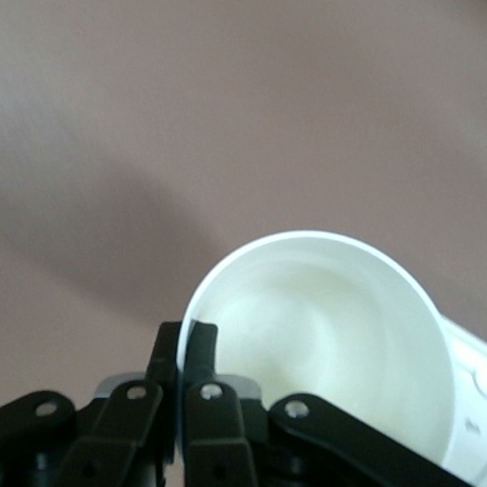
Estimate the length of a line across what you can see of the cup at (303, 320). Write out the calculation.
Physical span: about 7.5 cm
Opposite edges: (199, 285), (453, 370)
Apparent span = sqrt((453 - 199)^2 + (370 - 285)^2) = 268 px
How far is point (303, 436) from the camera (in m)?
0.103
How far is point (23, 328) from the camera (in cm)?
29.5
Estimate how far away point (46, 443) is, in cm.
10.5
